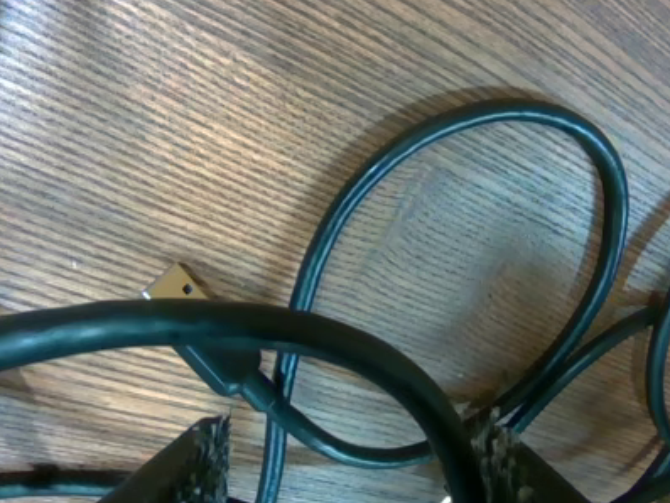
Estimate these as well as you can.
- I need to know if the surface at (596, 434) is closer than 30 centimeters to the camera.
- Yes
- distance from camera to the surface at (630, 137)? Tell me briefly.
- 14.8 centimeters, roughly.
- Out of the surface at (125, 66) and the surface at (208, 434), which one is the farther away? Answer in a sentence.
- The surface at (125, 66) is farther.
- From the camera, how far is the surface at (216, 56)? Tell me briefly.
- 11.6 centimeters from the camera.
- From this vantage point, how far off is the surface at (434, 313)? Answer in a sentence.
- It's roughly 15.7 centimeters from the lens.
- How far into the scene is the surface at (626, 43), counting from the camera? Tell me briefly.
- About 13.6 centimeters from the camera.
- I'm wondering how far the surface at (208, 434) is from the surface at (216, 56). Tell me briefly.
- 7.6 centimeters or so.
